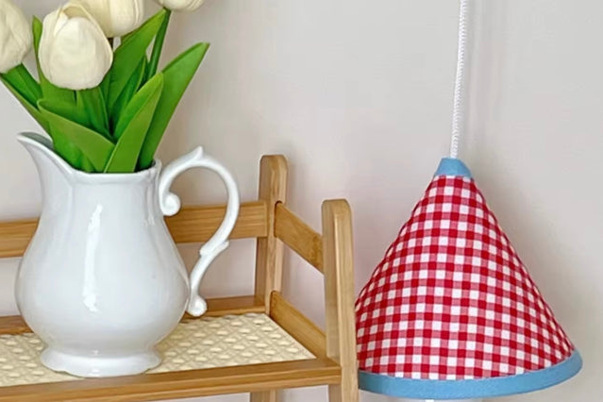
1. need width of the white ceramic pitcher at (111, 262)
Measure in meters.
About 0.11 m
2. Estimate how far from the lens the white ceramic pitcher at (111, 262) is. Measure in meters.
About 1.30 m
